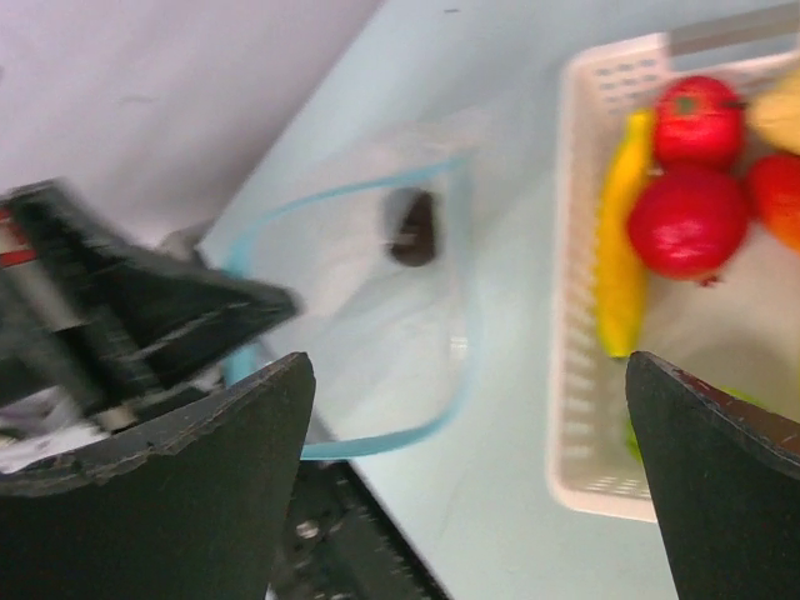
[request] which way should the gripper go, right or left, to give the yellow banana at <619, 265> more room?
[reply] Left.
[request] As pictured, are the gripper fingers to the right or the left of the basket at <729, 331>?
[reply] Left.
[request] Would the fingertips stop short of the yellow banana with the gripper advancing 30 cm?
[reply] No.
